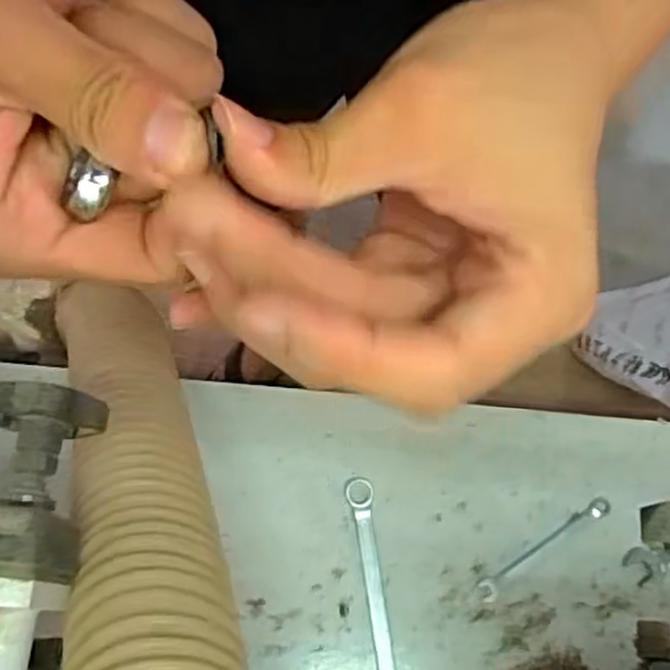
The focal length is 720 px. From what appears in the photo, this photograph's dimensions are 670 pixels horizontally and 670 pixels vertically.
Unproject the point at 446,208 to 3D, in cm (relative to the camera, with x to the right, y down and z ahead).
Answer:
(2.8, -3.1, 18.1)

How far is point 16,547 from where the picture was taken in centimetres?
31.3

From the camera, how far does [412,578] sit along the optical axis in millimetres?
624

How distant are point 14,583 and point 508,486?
17.89 inches

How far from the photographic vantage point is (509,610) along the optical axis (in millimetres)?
609

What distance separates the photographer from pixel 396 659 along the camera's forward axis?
0.595m

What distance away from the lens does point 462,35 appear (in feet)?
0.598

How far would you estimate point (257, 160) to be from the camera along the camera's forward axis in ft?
0.543

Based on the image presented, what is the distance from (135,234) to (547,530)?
21.47 inches

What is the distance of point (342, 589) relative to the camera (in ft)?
2.034

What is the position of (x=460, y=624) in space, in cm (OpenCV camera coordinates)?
(10.8, 24.9, 60.9)

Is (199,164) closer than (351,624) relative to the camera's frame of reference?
Yes

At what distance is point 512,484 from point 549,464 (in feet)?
0.132

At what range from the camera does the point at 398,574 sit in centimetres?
62.5

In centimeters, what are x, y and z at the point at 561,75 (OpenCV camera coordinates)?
(5.8, -6.7, 19.0)

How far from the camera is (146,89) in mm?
166

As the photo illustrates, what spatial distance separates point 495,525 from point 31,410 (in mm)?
422

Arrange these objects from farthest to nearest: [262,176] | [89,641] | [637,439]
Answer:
[637,439], [89,641], [262,176]

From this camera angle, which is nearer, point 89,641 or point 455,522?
point 89,641

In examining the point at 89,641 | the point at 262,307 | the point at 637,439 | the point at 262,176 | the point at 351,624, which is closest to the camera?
the point at 262,307

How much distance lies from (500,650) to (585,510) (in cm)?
14.7

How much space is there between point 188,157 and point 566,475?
574 millimetres

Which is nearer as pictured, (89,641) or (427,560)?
(89,641)
